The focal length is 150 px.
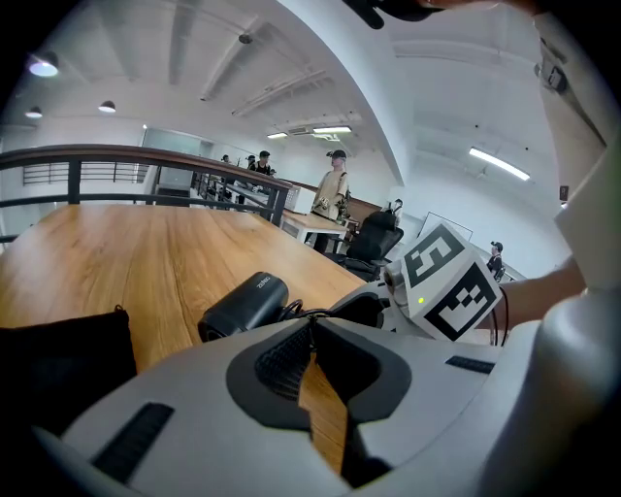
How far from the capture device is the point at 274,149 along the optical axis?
17.746 ft

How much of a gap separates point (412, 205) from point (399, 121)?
85.75 inches

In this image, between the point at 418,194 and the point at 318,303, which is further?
the point at 418,194

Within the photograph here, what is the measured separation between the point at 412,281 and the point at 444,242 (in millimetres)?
42

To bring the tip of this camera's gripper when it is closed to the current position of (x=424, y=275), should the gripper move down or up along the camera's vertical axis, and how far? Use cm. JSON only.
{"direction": "up", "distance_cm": 3.1}

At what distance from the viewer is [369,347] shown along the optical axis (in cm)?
6.3

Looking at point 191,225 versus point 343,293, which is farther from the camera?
point 191,225

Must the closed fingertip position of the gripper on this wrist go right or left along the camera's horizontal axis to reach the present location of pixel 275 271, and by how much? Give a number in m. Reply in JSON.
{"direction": "left", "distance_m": 0.096}

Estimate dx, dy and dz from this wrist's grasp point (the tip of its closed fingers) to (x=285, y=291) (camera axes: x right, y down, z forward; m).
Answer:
(-0.044, 0.011, 0.092)

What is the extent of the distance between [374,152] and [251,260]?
482.0cm

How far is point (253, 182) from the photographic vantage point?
0.843 metres

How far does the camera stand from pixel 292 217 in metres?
1.204

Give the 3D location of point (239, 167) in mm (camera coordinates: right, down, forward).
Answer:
(-414, -455, 735)

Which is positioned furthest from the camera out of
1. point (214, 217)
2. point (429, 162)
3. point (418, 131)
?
point (429, 162)

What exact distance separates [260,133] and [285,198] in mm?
5803

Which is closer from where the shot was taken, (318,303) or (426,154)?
(318,303)

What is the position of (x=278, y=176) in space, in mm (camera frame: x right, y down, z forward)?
(-1370, -2987, 5807)

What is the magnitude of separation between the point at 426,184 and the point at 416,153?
35.23 inches

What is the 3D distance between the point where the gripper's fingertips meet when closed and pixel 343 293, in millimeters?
264

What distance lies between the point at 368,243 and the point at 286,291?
1539 mm

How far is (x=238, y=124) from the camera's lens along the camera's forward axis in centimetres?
408.8

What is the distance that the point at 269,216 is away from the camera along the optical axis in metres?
1.072

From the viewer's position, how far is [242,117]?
158.79 inches

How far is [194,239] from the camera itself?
340 millimetres

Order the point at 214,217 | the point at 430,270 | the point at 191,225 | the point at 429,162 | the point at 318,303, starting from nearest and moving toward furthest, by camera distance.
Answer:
the point at 430,270, the point at 318,303, the point at 191,225, the point at 214,217, the point at 429,162

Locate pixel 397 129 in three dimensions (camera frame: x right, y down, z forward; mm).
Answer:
(1345, -1829, 1734)

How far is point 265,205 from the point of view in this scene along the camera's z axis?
118.7cm
